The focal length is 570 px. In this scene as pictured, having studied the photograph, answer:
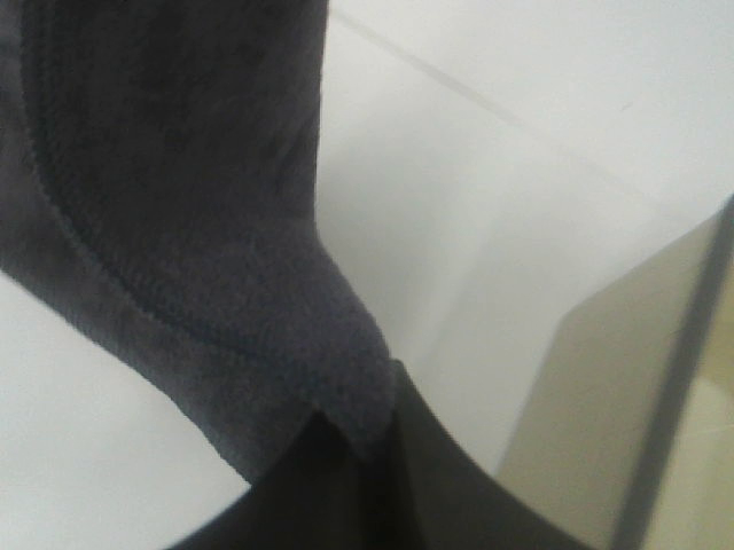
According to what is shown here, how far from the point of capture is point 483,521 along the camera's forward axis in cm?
6.4

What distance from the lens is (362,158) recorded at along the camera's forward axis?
52.5 cm

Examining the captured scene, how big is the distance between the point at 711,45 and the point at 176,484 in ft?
2.347

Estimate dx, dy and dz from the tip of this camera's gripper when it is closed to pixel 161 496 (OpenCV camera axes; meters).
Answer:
(-0.141, 0.134, 0.275)

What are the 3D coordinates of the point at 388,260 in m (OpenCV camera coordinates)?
(0.018, 0.005, 0.496)

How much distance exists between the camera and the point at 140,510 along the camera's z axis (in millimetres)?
390

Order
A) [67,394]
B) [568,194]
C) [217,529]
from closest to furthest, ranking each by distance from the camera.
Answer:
[217,529] → [67,394] → [568,194]

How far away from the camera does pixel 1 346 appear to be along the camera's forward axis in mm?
404

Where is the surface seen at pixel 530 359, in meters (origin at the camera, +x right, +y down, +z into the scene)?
(0.140, 0.089, 0.495)

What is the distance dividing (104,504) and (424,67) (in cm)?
46.3

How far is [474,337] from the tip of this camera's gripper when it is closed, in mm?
383

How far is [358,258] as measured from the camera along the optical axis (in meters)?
0.490

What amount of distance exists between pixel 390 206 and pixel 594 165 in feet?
0.729

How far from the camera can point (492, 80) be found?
58.7cm

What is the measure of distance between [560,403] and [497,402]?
0.164 ft

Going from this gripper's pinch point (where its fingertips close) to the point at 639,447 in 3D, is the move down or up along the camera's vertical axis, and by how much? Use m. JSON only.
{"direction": "down", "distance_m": 0.081}

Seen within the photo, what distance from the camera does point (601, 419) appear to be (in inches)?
15.51

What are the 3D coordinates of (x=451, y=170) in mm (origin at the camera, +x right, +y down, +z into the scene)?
(79, -80, 541)

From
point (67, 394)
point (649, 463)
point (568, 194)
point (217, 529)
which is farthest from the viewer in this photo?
point (568, 194)

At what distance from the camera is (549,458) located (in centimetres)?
42.1

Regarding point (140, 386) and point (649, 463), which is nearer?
point (649, 463)

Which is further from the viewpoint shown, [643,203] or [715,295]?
[643,203]

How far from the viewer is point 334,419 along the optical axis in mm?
89

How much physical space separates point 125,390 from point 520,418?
0.307 m

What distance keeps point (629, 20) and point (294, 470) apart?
716 millimetres

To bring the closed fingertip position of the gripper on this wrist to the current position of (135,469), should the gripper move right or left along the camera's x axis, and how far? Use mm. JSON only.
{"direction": "left", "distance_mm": 159}

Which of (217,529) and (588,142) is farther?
(588,142)
